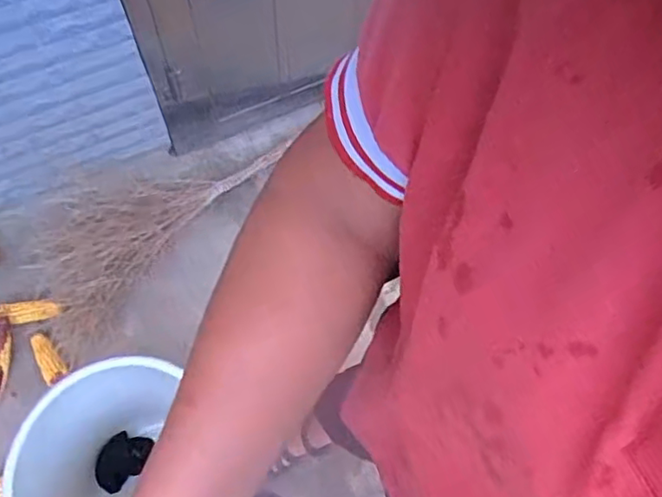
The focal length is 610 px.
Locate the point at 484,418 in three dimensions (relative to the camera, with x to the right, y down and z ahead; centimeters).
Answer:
(5.9, 6.5, 23.4)

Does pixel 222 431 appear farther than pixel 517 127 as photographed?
Yes

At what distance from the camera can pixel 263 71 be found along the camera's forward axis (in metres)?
1.626

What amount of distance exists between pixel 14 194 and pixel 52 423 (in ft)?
1.783

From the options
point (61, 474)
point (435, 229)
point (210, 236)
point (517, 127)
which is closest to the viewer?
point (517, 127)

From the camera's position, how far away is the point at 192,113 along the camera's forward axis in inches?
58.96

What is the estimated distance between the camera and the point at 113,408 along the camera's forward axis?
3.804 feet

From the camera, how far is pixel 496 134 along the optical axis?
20.0 centimetres

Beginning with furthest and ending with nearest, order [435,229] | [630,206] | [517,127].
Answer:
[435,229], [517,127], [630,206]

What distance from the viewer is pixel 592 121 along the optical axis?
0.171 metres

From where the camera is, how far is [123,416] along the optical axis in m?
1.201

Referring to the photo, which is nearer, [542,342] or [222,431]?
[542,342]

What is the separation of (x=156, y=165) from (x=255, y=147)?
247mm

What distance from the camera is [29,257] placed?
4.399 ft

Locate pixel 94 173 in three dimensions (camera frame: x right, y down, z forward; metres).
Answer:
(-0.542, -0.173, 1.425)

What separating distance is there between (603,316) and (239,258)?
20.4 cm

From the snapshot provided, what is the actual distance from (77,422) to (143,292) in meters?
0.333

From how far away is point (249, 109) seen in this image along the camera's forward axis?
5.069 ft

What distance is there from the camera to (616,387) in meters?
0.178

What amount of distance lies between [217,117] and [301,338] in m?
1.290

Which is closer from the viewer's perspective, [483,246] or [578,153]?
[578,153]

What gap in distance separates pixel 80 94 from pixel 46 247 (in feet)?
1.092

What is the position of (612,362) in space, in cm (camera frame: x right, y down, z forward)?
(8.2, 3.3, 17.7)
